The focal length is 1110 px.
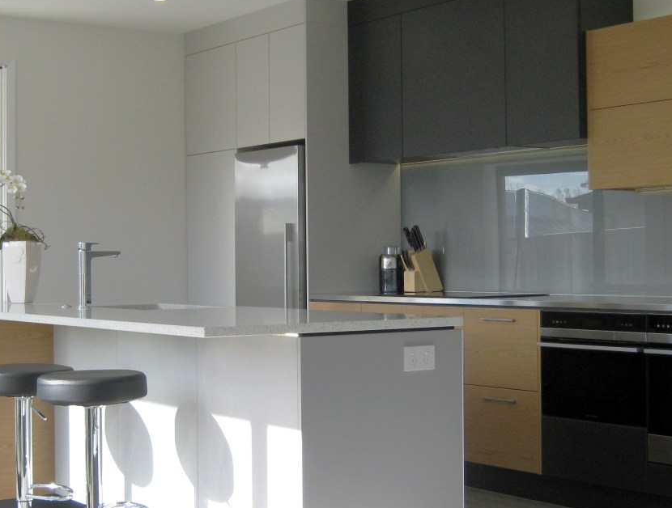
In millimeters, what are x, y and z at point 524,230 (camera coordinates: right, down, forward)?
(989, -121, 5808)

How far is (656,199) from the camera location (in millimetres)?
5073

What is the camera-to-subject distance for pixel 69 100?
22.8ft

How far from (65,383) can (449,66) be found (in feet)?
9.93

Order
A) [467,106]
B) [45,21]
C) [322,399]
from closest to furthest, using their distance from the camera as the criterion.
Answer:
[322,399]
[467,106]
[45,21]

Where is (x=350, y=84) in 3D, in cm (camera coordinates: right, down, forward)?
(8, -97, 639)

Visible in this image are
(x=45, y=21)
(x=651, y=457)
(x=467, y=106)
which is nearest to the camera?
(x=651, y=457)

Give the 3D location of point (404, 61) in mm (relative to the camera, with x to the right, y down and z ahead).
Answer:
(368, -1033, 5973)

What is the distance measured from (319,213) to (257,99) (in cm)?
87

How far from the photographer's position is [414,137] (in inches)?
233

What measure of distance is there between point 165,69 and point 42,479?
348 cm

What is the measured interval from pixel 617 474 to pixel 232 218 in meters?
3.22

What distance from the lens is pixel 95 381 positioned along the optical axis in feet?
11.0

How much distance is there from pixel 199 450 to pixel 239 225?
3131 mm

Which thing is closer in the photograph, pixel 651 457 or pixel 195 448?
pixel 195 448

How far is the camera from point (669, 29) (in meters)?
4.64

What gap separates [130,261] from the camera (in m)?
7.14

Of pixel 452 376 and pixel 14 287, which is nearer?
pixel 452 376

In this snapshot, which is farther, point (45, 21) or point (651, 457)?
point (45, 21)

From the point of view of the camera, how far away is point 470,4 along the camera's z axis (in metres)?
5.58

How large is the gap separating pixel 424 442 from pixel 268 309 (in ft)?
2.58

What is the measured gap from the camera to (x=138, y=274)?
7.17 metres

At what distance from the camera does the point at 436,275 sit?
6.23 m
